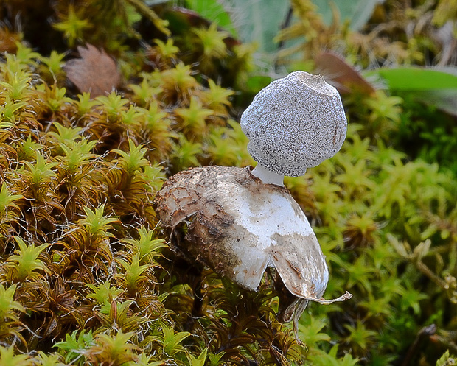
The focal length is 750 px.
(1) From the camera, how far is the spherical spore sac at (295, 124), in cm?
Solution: The depth is 7.7 centimetres.
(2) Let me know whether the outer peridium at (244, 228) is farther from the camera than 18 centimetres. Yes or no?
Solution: no
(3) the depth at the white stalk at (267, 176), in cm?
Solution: Close to 8.2 centimetres.
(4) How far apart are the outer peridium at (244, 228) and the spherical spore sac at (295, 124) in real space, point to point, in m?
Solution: Around 0.012 metres.
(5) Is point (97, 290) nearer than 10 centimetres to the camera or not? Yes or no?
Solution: yes
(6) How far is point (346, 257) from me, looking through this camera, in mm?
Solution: Roughly 104 millimetres from the viewpoint.
